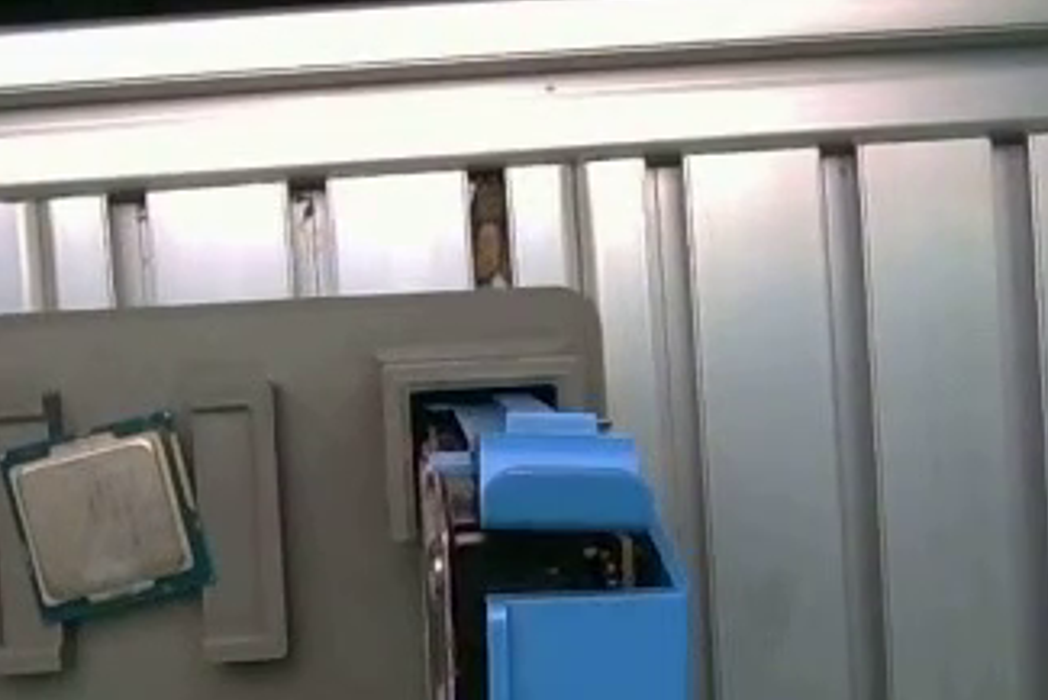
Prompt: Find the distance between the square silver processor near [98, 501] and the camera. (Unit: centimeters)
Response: 26.3 centimeters from the camera.

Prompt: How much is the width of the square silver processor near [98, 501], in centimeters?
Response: Probably around 3.3 centimeters.

